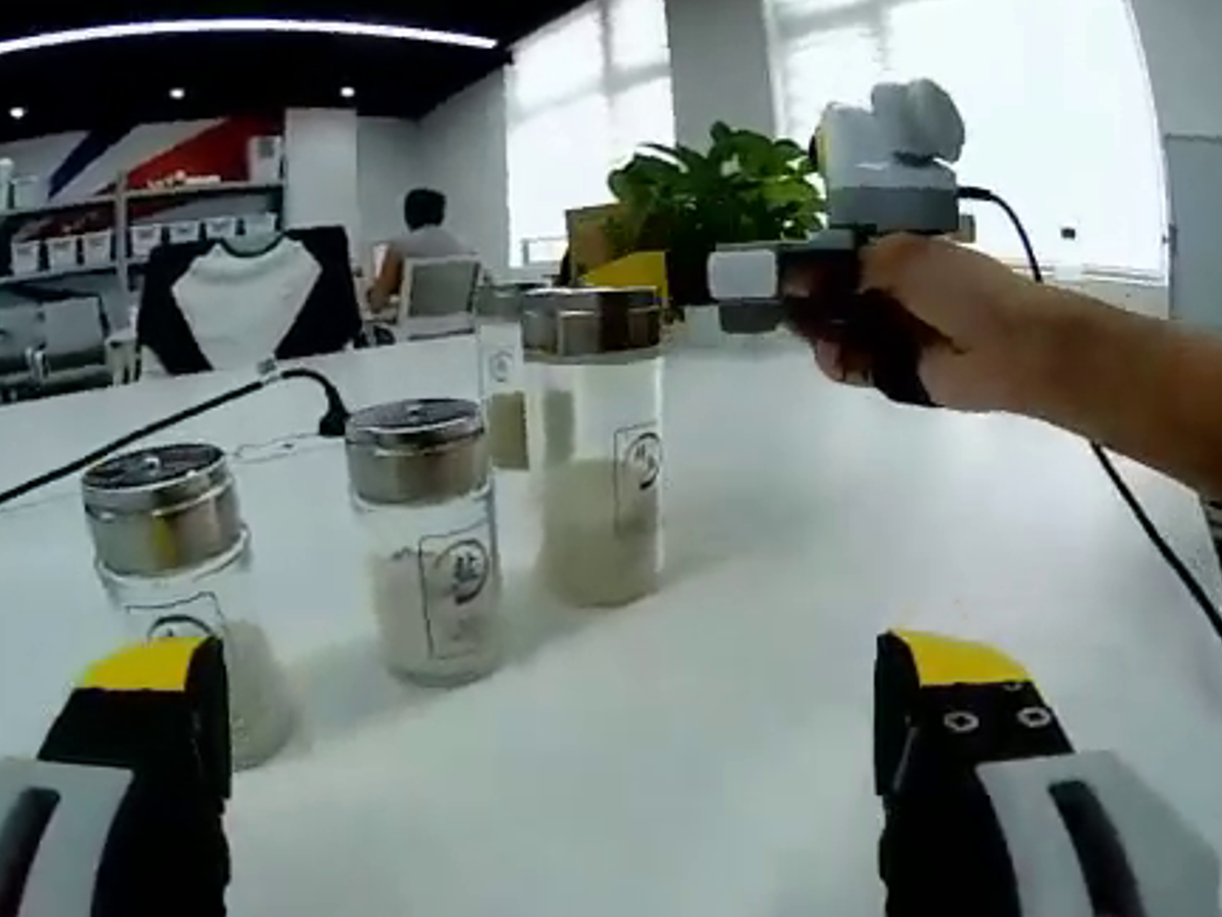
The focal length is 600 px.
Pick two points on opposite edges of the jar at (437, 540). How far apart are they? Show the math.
Actual size ≈ 4.0 cm
Edge pixels: (367, 550), (496, 533)
Size in pixels = √((496 - 367)² + (550 - 533)²) = 130 px
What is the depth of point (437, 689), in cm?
17.5
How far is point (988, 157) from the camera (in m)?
1.64
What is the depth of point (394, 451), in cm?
16.5
